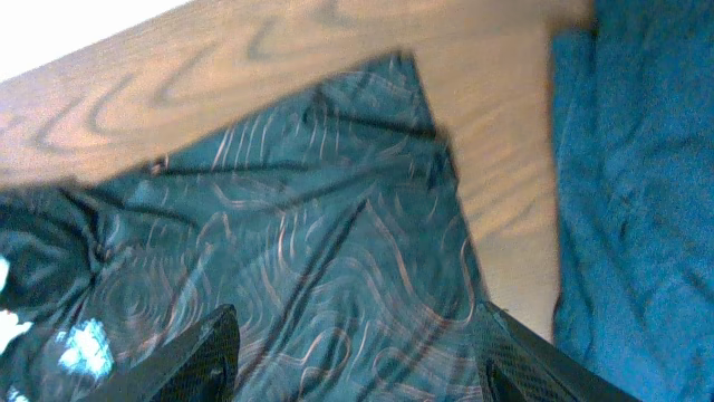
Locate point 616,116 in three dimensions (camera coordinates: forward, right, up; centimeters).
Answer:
(29.3, 21.5, 6.7)

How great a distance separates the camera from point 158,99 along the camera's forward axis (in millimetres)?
439

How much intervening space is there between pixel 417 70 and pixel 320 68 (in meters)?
0.104

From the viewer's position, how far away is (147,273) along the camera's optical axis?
1.467 feet

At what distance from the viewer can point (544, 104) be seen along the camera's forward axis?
33.7 cm

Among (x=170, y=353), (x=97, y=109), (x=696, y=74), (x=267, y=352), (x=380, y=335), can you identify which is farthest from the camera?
(x=97, y=109)

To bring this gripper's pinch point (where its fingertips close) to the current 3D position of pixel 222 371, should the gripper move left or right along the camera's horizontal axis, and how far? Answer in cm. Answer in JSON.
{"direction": "left", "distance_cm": 3.1}

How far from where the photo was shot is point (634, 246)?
0.955 feet

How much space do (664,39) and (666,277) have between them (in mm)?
187

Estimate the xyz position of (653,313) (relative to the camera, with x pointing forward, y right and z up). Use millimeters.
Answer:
(289, 242, -92)

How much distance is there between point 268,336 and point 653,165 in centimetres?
40.2

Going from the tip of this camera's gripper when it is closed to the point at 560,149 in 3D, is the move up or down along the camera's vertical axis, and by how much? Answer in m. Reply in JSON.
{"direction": "up", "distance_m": 0.079}

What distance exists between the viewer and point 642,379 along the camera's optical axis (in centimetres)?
29.6

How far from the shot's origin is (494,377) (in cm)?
8.3

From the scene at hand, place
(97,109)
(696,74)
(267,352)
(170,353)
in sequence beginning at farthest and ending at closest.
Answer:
(97,109) > (267,352) > (696,74) > (170,353)

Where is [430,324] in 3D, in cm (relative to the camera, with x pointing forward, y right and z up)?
(36.6, 7.8, -12.7)

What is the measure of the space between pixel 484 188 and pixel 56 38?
56.7 cm

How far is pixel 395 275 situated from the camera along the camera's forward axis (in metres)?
0.374

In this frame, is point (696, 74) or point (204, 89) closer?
point (696, 74)

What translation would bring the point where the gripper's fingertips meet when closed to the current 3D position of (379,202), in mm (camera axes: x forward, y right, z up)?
(282, 27, 31)

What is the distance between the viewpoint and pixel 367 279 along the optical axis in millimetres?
381

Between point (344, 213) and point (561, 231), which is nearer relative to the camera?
point (561, 231)

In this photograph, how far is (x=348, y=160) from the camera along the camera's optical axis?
1.259ft

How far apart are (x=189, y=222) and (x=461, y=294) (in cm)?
31.9

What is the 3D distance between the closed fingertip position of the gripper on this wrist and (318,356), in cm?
33.3

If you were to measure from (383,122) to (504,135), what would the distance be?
119mm

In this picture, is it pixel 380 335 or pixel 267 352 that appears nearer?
pixel 380 335
